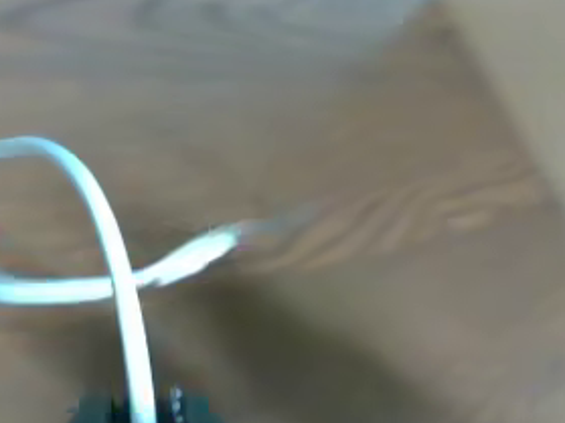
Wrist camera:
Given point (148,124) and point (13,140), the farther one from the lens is point (148,124).
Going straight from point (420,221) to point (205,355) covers 12.7 inches.
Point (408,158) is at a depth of 29.5 inches.
